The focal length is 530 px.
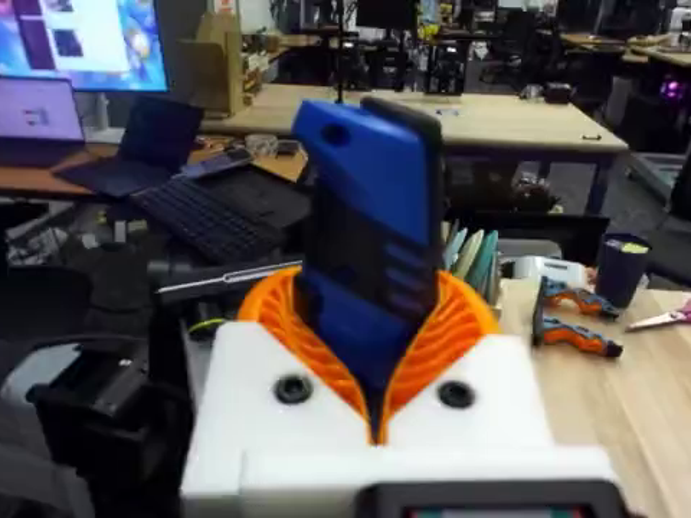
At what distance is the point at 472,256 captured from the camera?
2.703ft

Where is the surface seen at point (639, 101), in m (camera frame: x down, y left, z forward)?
(-1.230, -2.294, 3.995)

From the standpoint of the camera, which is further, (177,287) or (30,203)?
(30,203)

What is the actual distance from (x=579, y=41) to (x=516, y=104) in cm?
235.9

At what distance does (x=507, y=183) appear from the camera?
100.25 inches

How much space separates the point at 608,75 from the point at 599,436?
4668mm

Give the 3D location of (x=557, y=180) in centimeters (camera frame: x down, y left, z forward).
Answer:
(-54.5, -147.2, 358.8)

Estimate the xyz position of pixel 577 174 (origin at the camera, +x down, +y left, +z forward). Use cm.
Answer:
(-60.9, -168.1, 373.3)

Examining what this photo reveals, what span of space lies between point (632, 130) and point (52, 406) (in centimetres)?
464.1

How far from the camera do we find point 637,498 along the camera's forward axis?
510mm

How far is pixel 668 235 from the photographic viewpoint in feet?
6.676

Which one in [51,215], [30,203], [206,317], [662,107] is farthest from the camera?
[662,107]

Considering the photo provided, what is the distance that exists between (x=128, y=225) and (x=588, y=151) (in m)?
2.343

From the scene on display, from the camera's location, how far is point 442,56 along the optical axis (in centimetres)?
274.4

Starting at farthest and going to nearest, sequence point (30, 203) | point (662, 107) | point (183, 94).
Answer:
point (662, 107) > point (183, 94) > point (30, 203)

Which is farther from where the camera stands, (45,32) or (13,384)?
(45,32)

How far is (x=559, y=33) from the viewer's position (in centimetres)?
453.5

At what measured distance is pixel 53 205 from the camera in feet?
8.117

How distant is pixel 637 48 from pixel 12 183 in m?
4.336

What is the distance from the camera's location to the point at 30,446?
14.33 inches

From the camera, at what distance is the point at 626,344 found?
733mm

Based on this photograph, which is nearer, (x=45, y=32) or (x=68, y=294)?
(x=68, y=294)

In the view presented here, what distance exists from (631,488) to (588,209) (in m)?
2.009
